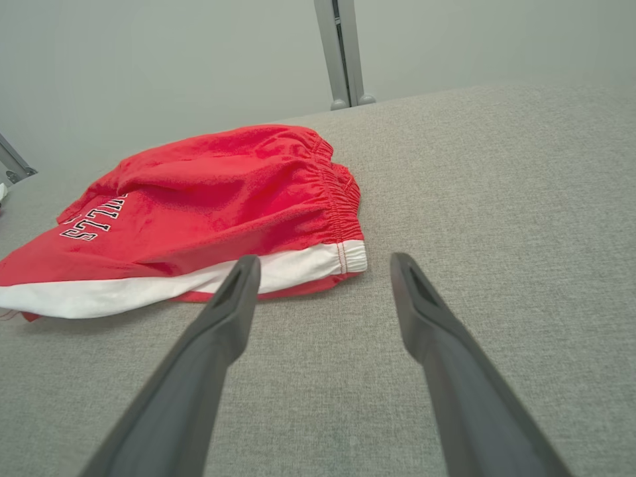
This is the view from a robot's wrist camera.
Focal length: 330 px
(1) What distance separates the spot at <8, 299> from the camera? Tell me briefly.
Solution: About 22.9 cm.
(2) Find the distance between the spot at <44, 144> and the camera. Tell me briefly.
Solution: It's 93.3 cm away.
(3) I'd like to know which is nearer the camera: the spot at <546, 320> or the spot at <333, 38>. Tell me briefly.
Solution: Closer: the spot at <546, 320>
(4) what is distance of the spot at <71, 202> to the camera
Tell me briefly.
Solution: 40.1 cm or so.
(5) Which is the closer of the two, the spot at <631, 422> or the spot at <199, 205>? Tell me briefly.
Solution: The spot at <631, 422> is nearer the lens.
